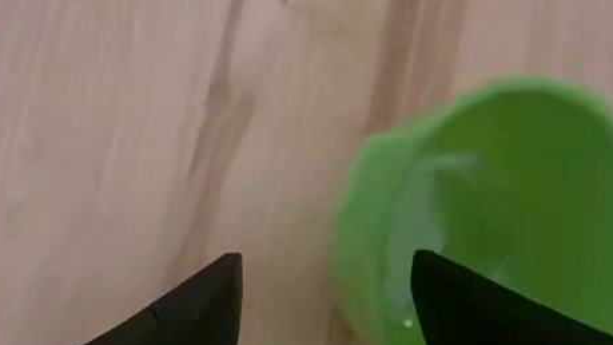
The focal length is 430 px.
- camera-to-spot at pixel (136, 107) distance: 12.1 cm
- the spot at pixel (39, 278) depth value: 10.9 cm
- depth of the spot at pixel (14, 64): 11.8 cm
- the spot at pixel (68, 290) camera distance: 10.9 cm
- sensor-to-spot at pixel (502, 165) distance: 12.1 cm
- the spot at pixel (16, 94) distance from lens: 11.6 cm
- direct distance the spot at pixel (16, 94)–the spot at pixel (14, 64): 0.9 cm
